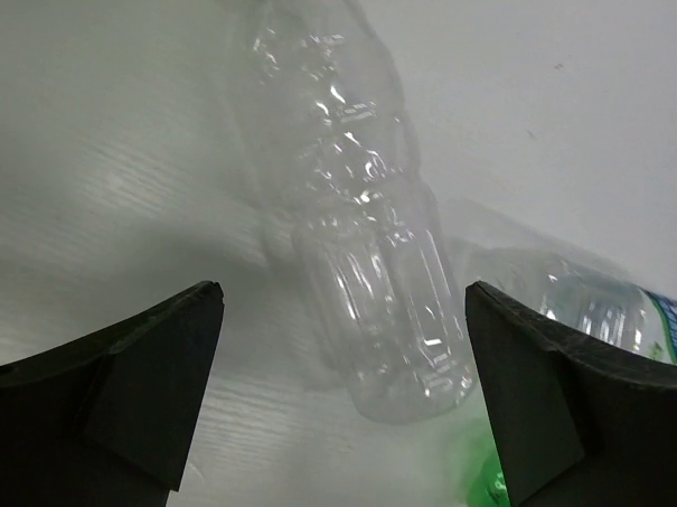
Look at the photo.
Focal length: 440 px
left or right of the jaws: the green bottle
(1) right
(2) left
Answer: (1)
